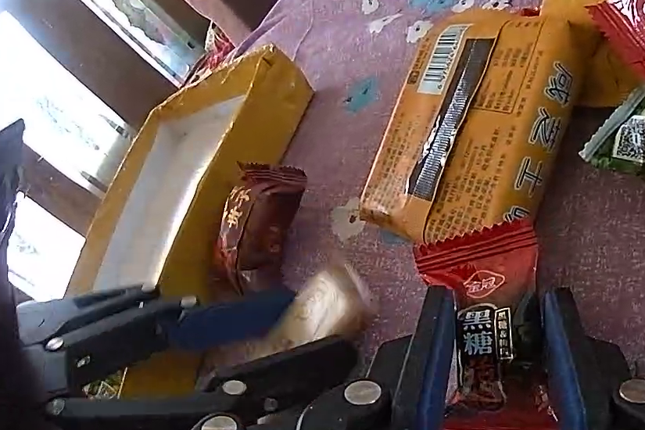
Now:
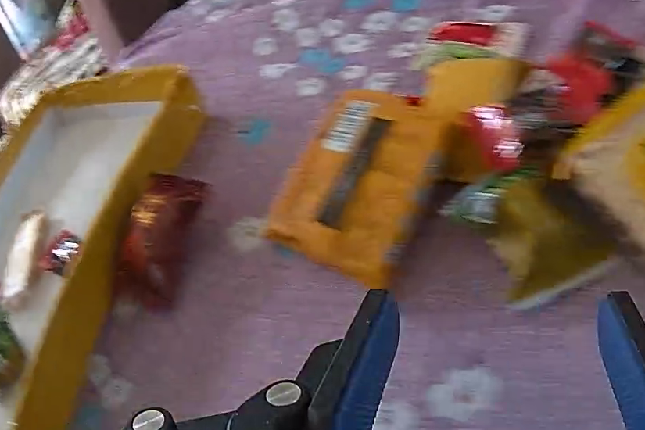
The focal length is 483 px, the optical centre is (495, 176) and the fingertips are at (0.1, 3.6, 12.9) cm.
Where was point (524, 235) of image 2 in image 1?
out of view
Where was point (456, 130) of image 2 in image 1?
[585, 32]
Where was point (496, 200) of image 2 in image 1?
out of view
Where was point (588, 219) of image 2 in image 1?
out of view
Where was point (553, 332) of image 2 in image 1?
out of view
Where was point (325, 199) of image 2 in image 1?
[418, 160]
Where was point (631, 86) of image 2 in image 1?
out of view
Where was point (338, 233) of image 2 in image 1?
[436, 203]
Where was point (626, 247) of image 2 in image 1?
out of view
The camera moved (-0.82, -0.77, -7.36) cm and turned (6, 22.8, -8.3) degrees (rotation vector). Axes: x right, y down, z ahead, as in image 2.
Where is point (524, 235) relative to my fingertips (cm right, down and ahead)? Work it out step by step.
In image 1: out of view, so can't triangulate
Depth by eye: about 19.0 cm
Right of the camera = (x - centre x) * depth / focal length = (524 - 495) * 19.0 / 483 = 1.1 cm
Down from the camera = (y - centre y) * depth / focal length = (235 - 176) * 19.0 / 483 = 2.3 cm
Offset = (right, down, depth) - fingertips = (1.1, 2.3, 19.0) - (0.1, 3.6, 12.9) = (1.0, -1.3, 6.1) cm
Would closing now pinch that exact spot? no
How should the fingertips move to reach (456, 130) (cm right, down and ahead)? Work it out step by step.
In image 1: (585, 32)
Lens distortion: small
Without the rotation = (585, 32) rotated by (-6, -22.8, 8.3) degrees = (407, 86)
Disparity in x = 407 - 456 = -49 px
Pixels from centre = 407 - 495 = -88 px
Depth = (focal length * move right - pixels from centre * move ahead) / disparity = (483 * (-0.82) - (-88) * (-7.36)) / (-49) = (-396.06 - 647.68) / (-49) = -1043.74 / (-49) = 21.3 cm
Right of the camera = (x - centre x) * depth / focal length = (456 - 495) * 21.3 / 483 = -1.7 cm
Down from the camera = (y - centre y) * depth / focal length = (130 - 176) * 21.3 / 483 = -2.0 cm
Offset = (right, down, depth) - fingertips = (-1.7, -2.0, 21.3) - (0.1, 3.6, 12.9) = (-1.8, -5.6, 8.4) cm
Would closing now pinch that exact spot? no
